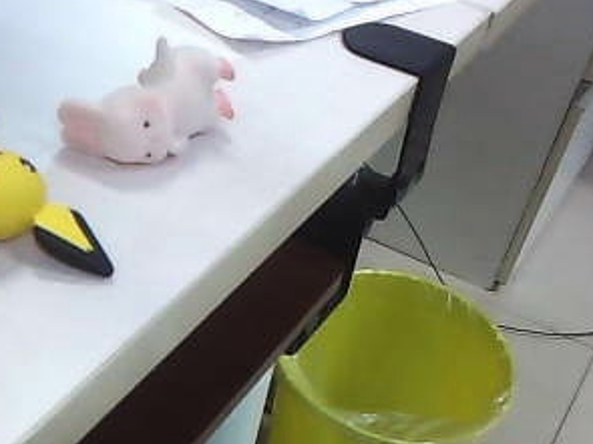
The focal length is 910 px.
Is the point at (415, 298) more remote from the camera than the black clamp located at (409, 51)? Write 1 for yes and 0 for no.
1
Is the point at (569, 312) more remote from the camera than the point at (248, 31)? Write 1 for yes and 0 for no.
1
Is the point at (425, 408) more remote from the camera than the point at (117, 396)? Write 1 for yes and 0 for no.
1
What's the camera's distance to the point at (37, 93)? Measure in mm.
382 millimeters.
